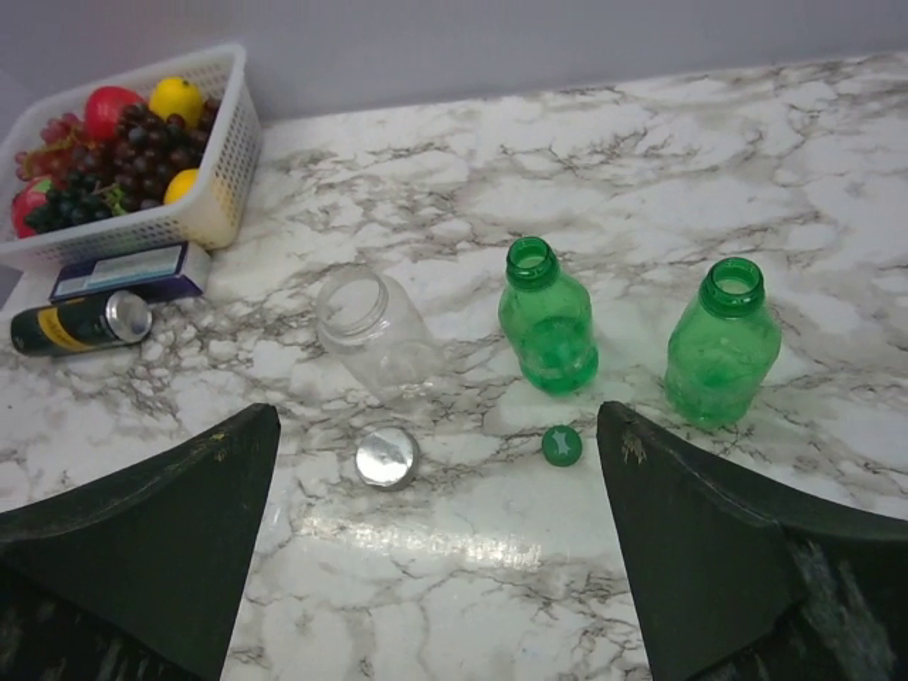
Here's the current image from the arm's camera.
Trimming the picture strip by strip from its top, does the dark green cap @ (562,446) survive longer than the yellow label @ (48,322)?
Yes

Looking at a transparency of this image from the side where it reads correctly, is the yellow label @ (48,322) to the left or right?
Left

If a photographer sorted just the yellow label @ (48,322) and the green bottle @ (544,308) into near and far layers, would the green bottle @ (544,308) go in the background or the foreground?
The foreground

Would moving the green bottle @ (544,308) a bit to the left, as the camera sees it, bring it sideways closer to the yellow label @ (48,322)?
Yes

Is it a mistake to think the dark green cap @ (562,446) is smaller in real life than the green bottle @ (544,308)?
No

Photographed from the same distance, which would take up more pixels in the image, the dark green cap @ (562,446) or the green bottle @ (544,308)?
The green bottle

